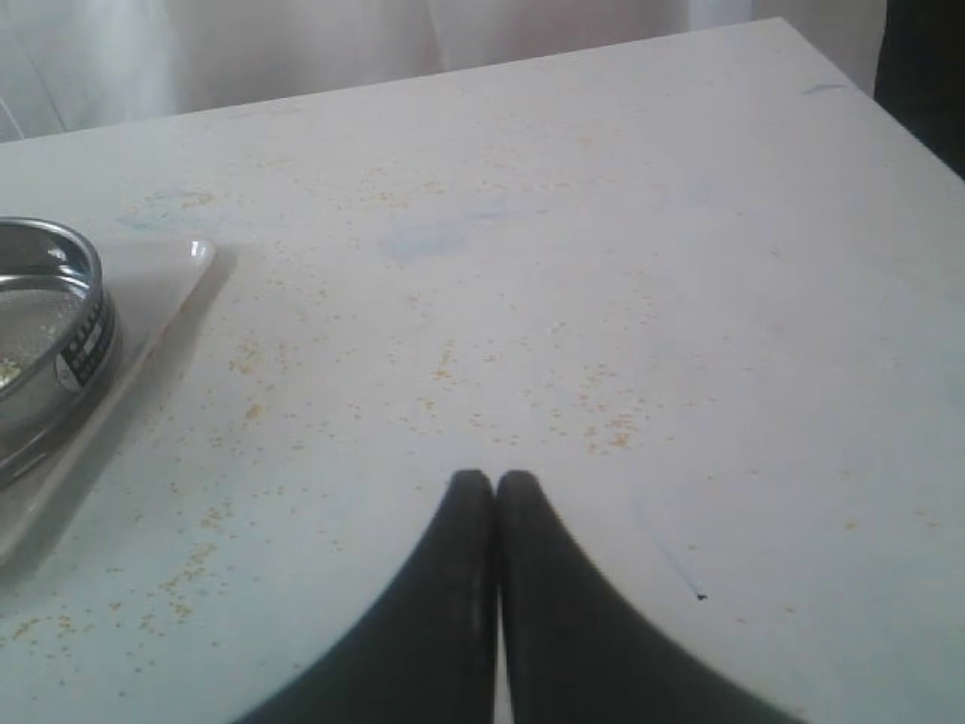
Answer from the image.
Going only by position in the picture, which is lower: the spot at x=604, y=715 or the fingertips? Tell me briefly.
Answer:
In the picture, the spot at x=604, y=715 appears lower than the fingertips.
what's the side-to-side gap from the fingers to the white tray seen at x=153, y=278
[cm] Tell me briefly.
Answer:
20.3 centimeters left, more or less.
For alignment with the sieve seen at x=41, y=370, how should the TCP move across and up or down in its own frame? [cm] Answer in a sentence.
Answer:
You'd move 18.4 centimeters left and 5.2 centimeters down.
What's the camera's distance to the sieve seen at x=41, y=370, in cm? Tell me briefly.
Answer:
31.5 centimeters or so.
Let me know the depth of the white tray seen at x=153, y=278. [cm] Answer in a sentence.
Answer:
I'd say 46.9 centimeters.
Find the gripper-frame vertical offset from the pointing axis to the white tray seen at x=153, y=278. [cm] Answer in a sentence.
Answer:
The gripper should go 5.9 centimeters down.
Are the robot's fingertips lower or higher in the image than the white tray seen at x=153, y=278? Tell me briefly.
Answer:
In the image, the robot's fingertips appear lower than the white tray seen at x=153, y=278.
